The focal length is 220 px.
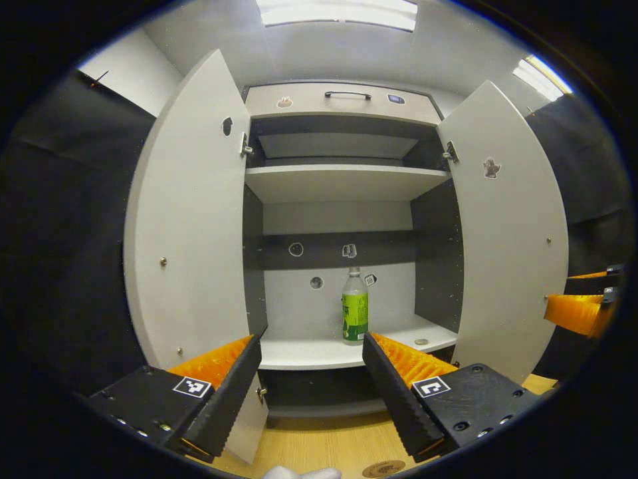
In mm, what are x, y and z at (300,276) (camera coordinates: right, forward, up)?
(-52, 600, -121)

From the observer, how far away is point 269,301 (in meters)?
0.588

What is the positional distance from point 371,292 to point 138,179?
62.6 cm

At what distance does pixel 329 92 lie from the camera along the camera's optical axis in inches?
15.21

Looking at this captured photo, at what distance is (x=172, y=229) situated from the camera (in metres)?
0.153

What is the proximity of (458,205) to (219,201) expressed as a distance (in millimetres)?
470

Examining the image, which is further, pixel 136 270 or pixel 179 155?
pixel 179 155

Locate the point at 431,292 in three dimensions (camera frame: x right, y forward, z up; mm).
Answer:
(321, 526, -169)

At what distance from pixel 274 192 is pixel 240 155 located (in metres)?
0.189

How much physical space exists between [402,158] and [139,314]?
76.2 centimetres

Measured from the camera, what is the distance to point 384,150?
1.903 feet

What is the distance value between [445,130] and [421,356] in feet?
1.713

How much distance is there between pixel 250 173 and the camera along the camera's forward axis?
387mm

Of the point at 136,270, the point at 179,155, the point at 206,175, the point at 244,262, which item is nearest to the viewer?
the point at 136,270

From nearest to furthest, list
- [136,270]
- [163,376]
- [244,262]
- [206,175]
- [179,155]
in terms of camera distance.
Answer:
[163,376]
[136,270]
[179,155]
[206,175]
[244,262]

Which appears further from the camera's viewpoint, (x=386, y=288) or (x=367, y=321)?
(x=386, y=288)

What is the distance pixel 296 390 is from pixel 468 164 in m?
0.759

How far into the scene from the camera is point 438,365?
0.084m

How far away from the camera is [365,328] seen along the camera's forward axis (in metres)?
0.428

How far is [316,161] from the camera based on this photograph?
627mm

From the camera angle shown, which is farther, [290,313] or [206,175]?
[290,313]

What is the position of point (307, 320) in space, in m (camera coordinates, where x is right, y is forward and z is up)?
(-0.034, 0.591, -0.273)

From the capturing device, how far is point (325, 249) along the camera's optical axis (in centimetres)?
61.2
